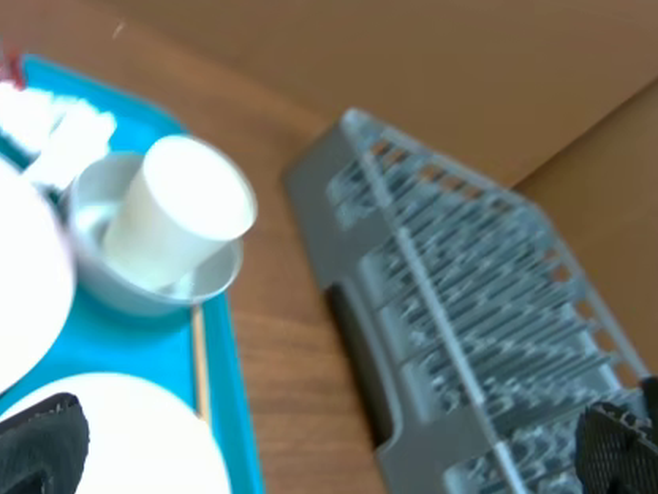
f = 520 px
<question>Locate a smaller plate and estimate the distance from the camera (metres).</question>
<answer>x=128, y=452, 0.26 m</answer>
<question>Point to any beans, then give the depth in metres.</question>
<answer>not in view</answer>
<question>Estimate the distance between the camera and pixel x=166, y=440. No need to be exact.</question>
<answer>around 0.27 m</answer>
<question>Let me know the depth of pixel x=81, y=306. No need to be exact.</question>
<answer>around 0.31 m</answer>
